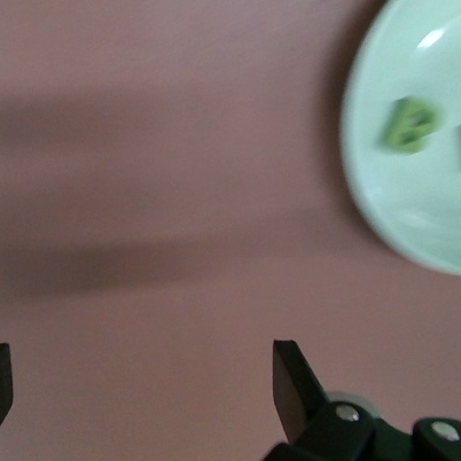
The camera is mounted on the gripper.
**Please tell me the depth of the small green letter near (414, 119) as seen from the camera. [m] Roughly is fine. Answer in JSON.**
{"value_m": 0.25}

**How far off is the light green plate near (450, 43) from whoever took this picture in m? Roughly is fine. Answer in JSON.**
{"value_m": 0.24}

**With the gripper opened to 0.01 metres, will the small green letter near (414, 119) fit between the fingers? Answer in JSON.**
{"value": false}

